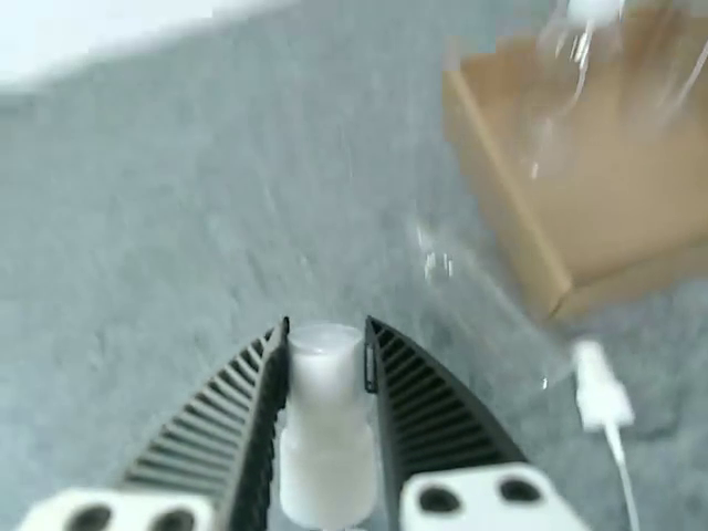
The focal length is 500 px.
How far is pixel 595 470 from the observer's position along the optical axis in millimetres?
231

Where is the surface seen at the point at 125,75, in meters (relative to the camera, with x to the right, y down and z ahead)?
(-0.172, -0.146, 0.380)

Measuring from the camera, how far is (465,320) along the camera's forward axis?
267 mm

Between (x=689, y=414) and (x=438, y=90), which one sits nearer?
(x=689, y=414)

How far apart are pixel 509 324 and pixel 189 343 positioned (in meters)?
0.177

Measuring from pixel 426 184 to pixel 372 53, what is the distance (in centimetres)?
11.5

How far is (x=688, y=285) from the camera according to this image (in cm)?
25.6

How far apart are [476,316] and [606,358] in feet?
0.215

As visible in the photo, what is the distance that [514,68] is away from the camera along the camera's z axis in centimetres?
31.1

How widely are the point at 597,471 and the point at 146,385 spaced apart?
234 millimetres

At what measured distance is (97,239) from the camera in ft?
1.058

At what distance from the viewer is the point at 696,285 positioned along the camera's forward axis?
25.6cm

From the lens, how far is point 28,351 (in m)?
0.299

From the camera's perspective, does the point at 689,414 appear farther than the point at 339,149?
No

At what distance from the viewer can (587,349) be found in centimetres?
25.1

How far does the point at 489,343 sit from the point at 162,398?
17.9cm

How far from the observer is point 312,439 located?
0.413 feet

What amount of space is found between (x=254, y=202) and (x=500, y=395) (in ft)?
0.600

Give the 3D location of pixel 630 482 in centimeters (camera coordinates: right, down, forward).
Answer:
(12.6, 9.7, 22.7)

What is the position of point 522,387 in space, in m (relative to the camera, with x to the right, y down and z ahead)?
(0.085, 0.059, 0.250)
